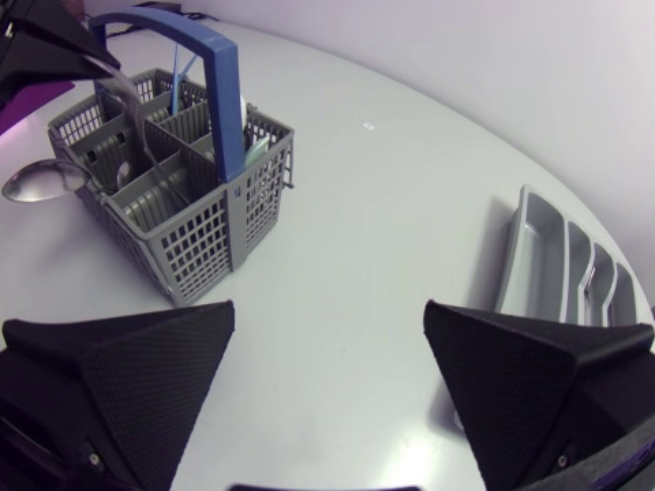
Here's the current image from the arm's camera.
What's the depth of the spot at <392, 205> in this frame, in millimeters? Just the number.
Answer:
386
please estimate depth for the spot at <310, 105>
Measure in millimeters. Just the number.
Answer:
501
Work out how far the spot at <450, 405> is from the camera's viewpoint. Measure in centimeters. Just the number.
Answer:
24.5
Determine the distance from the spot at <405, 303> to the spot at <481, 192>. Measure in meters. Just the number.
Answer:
0.262
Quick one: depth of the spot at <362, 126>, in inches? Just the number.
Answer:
19.3
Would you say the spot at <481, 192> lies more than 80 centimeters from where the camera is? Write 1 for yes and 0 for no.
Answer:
0
